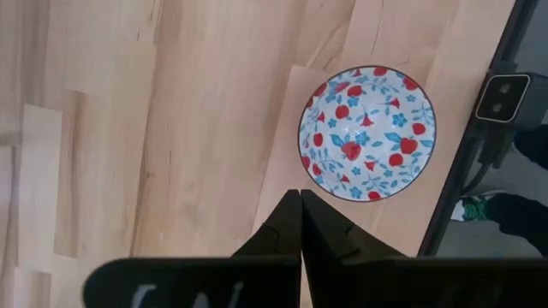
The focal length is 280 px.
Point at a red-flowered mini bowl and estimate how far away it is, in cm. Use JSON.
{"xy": [368, 124], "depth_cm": 28.3}
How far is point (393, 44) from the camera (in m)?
0.276
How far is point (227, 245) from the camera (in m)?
0.327
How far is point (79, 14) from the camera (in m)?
0.278
